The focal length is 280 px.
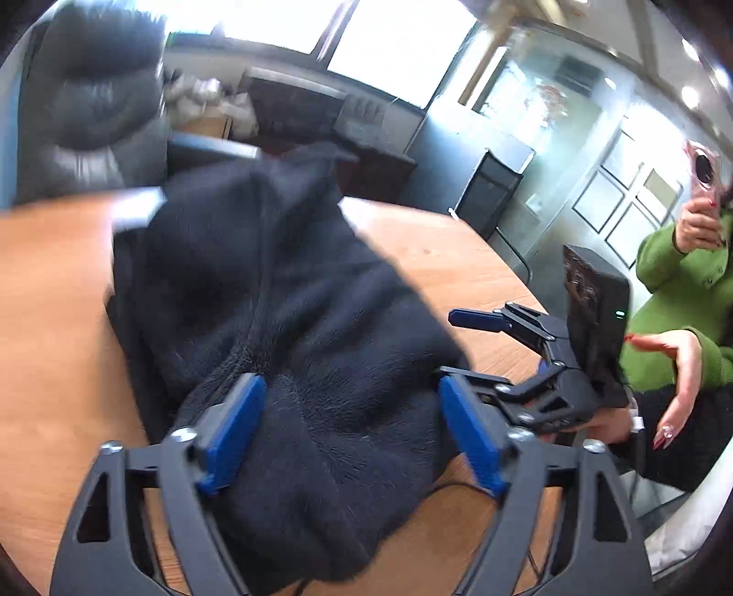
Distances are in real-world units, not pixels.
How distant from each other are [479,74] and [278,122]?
162.3 centimetres

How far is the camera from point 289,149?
1.353 m

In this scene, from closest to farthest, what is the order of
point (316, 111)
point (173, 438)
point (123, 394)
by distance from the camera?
point (173, 438) → point (123, 394) → point (316, 111)

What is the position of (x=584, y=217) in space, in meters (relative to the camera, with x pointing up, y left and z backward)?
(0.526, -1.393, -1.262)

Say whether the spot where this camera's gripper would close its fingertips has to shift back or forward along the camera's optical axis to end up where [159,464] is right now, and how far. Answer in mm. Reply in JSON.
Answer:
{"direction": "back", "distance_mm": 78}

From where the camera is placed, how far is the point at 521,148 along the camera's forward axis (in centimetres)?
140.3

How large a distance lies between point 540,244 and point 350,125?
1.494m

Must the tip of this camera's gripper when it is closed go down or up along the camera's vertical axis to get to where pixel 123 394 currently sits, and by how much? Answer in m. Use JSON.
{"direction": "down", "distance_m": 0.058}

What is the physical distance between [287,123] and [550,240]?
66.03 inches

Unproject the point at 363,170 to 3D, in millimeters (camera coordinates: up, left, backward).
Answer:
(857, -46, -1683)

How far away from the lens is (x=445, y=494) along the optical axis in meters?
0.259

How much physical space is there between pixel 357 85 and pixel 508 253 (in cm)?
154.0

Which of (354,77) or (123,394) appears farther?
(354,77)

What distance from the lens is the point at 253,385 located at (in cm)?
9.9

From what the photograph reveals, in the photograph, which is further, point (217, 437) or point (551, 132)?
point (551, 132)

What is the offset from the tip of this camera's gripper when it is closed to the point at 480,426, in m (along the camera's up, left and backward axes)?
(-0.005, -0.041, 0.050)

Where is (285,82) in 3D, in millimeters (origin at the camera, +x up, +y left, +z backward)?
(1343, 432, -1300)

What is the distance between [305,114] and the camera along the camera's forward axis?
1235 millimetres

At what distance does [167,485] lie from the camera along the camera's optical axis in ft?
0.150

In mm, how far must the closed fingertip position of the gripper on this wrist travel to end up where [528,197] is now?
1940

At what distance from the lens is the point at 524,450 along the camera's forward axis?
6.4 centimetres

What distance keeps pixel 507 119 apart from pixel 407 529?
2276 mm

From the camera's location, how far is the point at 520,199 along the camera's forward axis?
61.90 inches

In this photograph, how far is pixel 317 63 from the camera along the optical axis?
130.7cm

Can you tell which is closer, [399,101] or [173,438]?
[173,438]

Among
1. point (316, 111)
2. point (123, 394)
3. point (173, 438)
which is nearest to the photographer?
point (173, 438)

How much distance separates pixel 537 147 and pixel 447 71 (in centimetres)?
95.7
